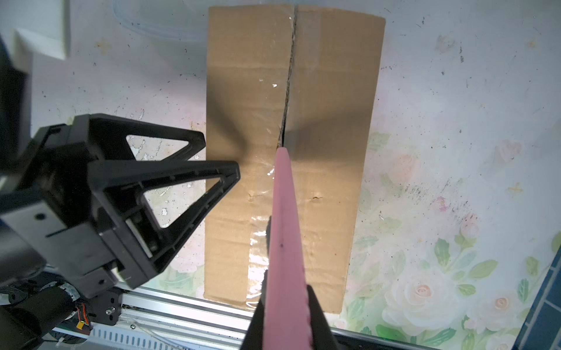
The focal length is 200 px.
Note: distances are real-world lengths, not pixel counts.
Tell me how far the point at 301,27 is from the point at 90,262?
0.181m

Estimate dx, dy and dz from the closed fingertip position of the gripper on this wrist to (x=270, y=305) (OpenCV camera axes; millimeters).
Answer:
(-4, -15, -33)

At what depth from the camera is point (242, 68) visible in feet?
0.478

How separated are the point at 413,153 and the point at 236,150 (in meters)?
0.302

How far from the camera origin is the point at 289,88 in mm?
145

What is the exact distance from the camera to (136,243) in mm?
103

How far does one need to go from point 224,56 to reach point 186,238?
125 mm

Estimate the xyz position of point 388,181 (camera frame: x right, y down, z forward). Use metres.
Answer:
(0.174, -0.003, 0.334)

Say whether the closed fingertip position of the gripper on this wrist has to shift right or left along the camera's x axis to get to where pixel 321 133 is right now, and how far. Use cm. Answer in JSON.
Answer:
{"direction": "right", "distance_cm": 2.9}

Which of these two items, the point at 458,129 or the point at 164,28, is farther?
the point at 458,129

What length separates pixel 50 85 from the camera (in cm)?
31.2

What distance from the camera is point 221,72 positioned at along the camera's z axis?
0.488ft

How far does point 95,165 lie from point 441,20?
0.438 meters

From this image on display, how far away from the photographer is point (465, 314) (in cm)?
37.6

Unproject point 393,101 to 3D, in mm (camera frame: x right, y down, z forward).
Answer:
(172, -122, 313)

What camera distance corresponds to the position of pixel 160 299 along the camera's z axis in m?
0.374

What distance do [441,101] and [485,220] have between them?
0.211m

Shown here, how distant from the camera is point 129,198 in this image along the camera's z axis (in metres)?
0.098

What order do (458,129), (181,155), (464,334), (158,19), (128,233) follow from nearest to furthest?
(128,233), (181,155), (158,19), (458,129), (464,334)

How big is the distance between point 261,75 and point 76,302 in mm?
504

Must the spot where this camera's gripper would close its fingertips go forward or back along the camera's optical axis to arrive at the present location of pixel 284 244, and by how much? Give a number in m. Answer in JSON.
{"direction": "back", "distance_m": 0.018}

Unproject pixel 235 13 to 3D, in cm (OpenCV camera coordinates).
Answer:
(-3.5, -11.4, 14.1)

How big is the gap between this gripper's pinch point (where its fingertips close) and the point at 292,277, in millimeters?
35

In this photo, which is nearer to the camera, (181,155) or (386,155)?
(181,155)

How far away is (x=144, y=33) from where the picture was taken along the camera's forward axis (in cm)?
29.9

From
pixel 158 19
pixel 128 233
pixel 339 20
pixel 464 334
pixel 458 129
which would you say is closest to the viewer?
pixel 128 233

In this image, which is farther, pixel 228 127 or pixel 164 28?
pixel 164 28
